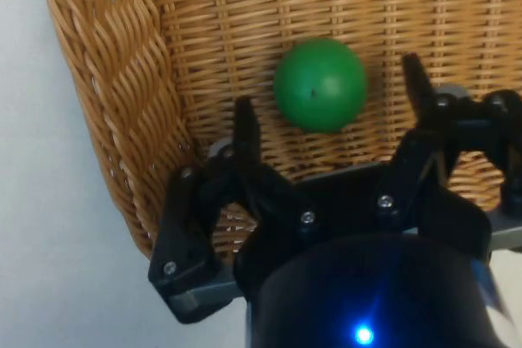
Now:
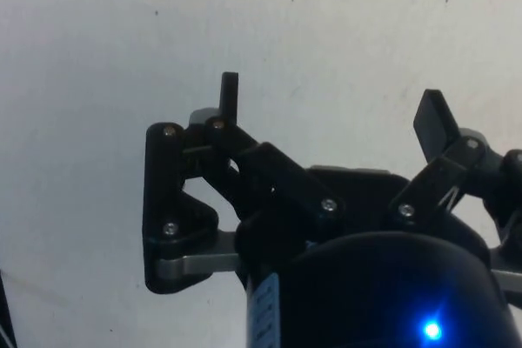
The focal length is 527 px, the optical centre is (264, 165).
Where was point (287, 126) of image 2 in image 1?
out of view
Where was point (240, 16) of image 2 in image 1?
out of view
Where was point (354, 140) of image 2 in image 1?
out of view
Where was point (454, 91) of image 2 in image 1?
out of view
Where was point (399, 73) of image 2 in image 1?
out of view
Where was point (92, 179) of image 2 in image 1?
out of view
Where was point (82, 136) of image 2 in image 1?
out of view
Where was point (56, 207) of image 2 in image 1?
out of view
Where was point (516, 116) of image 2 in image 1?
out of view
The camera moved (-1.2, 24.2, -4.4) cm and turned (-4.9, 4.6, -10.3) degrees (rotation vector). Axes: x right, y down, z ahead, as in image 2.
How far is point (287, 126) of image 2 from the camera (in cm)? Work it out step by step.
In image 1: out of view, so can't triangulate
Depth ≈ 50.5 cm
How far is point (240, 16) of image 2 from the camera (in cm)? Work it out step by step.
In image 1: out of view, so can't triangulate
Depth ≈ 45.2 cm
